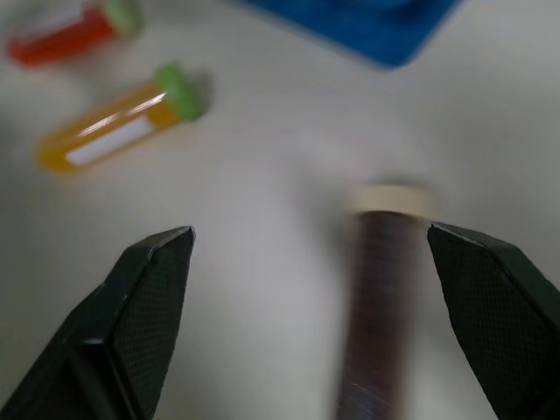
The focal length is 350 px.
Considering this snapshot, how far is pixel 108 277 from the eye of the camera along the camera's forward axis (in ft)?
0.22

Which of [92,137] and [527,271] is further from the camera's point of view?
[92,137]

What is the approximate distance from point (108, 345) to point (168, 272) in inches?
1.01

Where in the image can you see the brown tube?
(377, 315)

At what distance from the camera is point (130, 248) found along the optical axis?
0.07m

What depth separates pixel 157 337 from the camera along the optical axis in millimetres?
72

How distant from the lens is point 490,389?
71 millimetres

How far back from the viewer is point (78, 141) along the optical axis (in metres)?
0.21

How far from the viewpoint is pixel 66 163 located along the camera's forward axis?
0.22m

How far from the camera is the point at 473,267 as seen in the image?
7.6 cm

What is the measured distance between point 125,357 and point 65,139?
19.8 centimetres

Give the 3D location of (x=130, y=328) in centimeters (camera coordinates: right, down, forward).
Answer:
(-2.6, 2.1, 6.1)

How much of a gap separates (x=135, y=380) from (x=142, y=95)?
0.18 m

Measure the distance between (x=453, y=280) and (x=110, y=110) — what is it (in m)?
0.21

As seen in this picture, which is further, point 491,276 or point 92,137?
point 92,137

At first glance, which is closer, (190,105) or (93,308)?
(93,308)

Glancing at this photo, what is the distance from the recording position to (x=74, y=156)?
0.22 metres

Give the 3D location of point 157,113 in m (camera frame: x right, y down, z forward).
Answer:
(-0.072, -0.060, 0.211)
